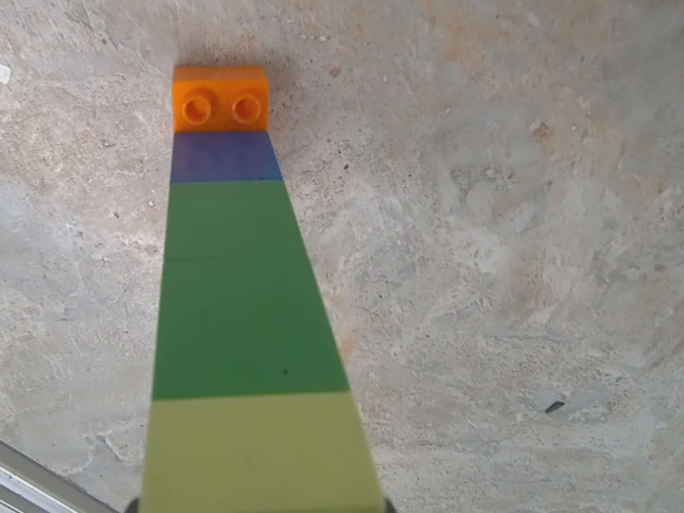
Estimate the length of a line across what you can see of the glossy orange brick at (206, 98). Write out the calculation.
Physical size ≈ 3.1 cm
Opposite edges: (173, 99), (268, 98)
Apparent size = √((268 - 173)² + (99 - 98)²) = 95 px
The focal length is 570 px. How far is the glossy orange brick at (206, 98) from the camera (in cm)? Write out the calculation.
Depth = focal length × physical size / apparent size = 570 × 3.1 / 95 = 18.6 cm
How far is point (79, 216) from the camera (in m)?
0.22
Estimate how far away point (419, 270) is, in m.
0.25
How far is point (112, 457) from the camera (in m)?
0.27
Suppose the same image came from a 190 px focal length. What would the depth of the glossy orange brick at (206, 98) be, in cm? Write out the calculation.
Depth = focal length × physical size / apparent size = 190 × 3.1 / 95 = 6.2 cm
